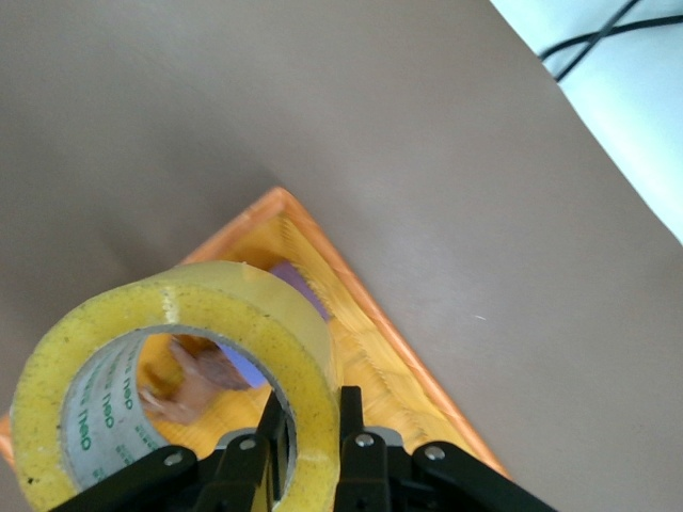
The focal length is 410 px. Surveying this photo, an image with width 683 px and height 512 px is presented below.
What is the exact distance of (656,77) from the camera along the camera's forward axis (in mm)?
353

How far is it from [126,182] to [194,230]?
0.070 metres

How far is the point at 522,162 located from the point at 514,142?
0.019m

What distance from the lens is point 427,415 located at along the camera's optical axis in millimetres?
324

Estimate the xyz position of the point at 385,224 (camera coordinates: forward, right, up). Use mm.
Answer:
(353, 36, 28)

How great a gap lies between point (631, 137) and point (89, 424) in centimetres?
43.2

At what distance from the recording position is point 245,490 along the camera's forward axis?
9.0 cm

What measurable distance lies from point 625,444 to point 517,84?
1.095 ft

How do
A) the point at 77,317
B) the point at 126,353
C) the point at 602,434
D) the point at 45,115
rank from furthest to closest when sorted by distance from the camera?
the point at 602,434 → the point at 45,115 → the point at 126,353 → the point at 77,317

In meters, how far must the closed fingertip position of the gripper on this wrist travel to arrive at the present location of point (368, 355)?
0.192

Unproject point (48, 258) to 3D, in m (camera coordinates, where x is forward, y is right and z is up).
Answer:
(0.349, -0.252, -0.001)

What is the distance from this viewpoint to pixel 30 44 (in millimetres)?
340

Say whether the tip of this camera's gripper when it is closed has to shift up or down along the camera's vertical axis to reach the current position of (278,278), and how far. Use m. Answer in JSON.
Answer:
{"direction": "up", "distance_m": 0.051}

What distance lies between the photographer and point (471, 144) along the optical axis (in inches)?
13.87

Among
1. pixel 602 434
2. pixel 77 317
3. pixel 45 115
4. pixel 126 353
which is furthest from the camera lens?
pixel 602 434

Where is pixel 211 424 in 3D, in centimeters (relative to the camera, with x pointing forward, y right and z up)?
(36.2, -11.6, -14.7)

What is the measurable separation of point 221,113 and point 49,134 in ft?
0.479

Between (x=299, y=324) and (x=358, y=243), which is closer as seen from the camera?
(x=299, y=324)

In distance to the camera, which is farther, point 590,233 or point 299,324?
point 590,233

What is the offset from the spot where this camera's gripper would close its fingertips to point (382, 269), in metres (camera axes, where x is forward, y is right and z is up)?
(0.191, 0.044, 0.050)

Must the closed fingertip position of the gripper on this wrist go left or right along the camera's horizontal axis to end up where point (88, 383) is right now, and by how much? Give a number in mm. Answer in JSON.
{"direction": "left", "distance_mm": 78}

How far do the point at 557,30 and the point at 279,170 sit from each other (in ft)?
0.873

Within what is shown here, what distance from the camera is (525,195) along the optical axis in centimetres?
35.6

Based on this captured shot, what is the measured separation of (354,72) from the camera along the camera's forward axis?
346mm

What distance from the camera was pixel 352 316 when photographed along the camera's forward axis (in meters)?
0.318

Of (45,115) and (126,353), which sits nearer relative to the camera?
(126,353)

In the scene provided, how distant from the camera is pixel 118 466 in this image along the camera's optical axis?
154 mm
